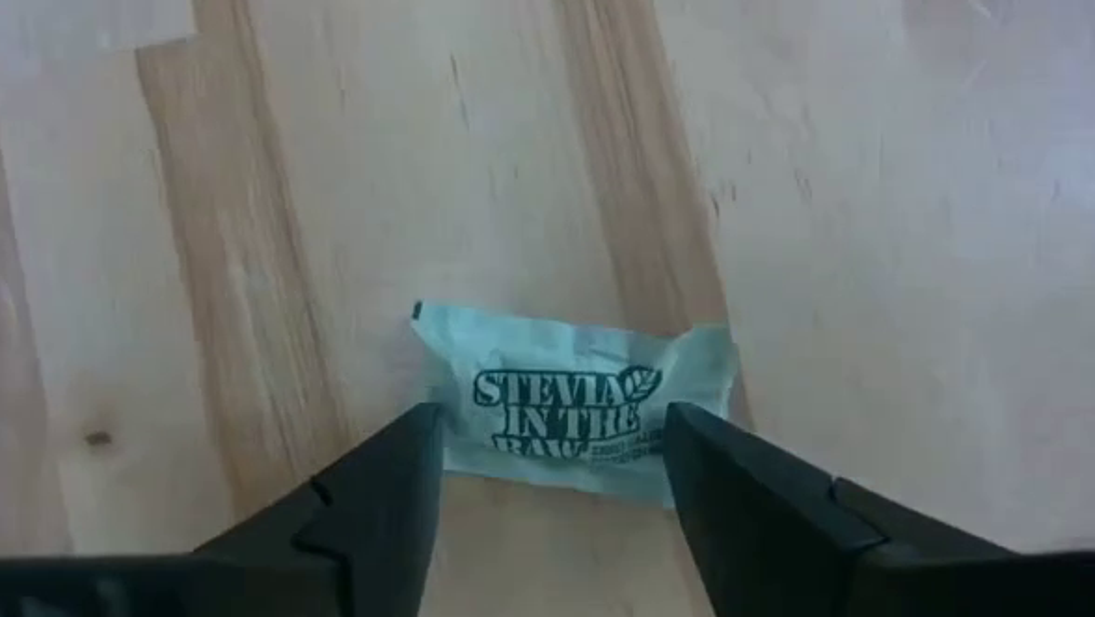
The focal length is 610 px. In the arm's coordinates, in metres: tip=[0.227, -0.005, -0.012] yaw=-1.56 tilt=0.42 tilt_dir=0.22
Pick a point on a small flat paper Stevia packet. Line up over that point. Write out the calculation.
Small flat paper Stevia packet: pixel (574, 411)
Spot straight below the gripper: (568, 436)
Gap right in the picture ≈ 0.001 m
Gap up in the picture ≈ 0.005 m
Picture right, in the arm's axes = (cos(yaw), sin(yaw)) = (cos(-1.56), sin(-1.56)) = (0.011, -1.000)
Picture up, in the arm's axes = (-sin(yaw), cos(yaw)) = (1.000, 0.011)
Move = gap right × picture right + gap up × picture up = 0.001 × (0.011, -1.000) + 0.005 × (1.000, 0.011) = (0.005, -0.001) m
Goal = tip + move = (0.227, -0.005) + (0.005, -0.001) = (0.232, -0.006) m
Length of the move = √(0.005² + (-0.001)²) = 0.005 m
Lined up before moving (within 0.02 m)? 0.005 < 0.02, so yes
